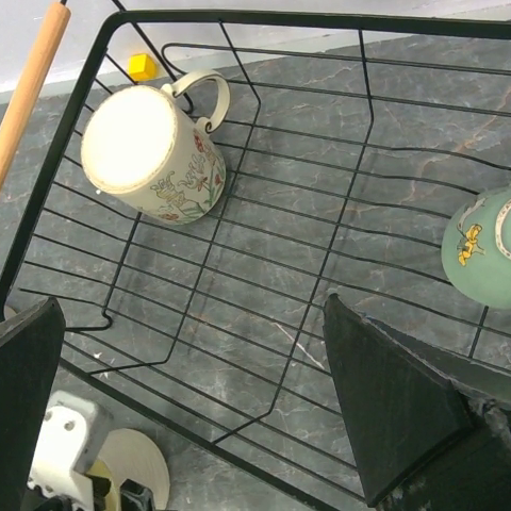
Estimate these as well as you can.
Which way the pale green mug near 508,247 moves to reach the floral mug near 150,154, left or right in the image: left.
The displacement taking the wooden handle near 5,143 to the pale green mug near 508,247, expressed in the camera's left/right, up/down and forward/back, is 36.5 cm right, 8.8 cm down and 7.7 cm back.
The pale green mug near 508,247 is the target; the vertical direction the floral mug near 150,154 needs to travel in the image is down.
